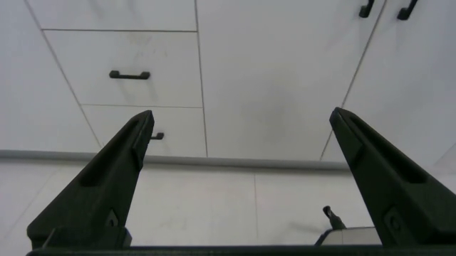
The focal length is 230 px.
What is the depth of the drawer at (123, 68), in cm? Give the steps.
Physical span ≈ 36.6 cm
Opposite edges: (63, 68), (199, 69)
Apparent span = √((199 − 63)² + (69 − 68)²) = 136 px
Depth = focal length × physical span / apparent span = 230 × 36.6 / 136 = 61.9 cm
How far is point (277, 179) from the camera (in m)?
0.87
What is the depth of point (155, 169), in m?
0.90
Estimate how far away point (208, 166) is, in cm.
90.6
